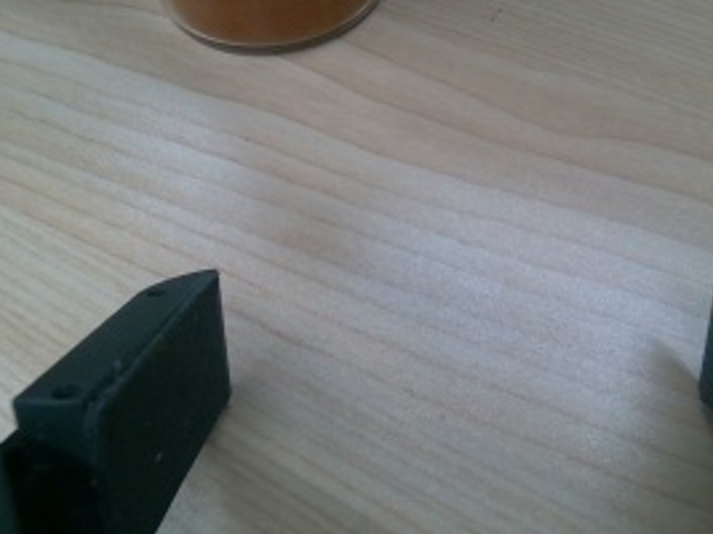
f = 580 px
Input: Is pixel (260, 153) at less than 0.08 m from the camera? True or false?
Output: False.
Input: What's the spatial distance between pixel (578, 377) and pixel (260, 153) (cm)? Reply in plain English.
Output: The distance from pixel (578, 377) to pixel (260, 153) is 7.6 cm.
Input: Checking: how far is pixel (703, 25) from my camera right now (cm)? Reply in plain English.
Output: From the viewpoint of this photo, pixel (703, 25) is 13.2 cm away.
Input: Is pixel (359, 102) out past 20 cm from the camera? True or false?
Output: False.
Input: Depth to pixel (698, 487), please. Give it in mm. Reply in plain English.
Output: Pixel (698, 487) appears at a camera distance of 85 mm.
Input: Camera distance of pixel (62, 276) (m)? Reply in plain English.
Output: Seen from the camera, pixel (62, 276) lies at a depth of 0.111 m.
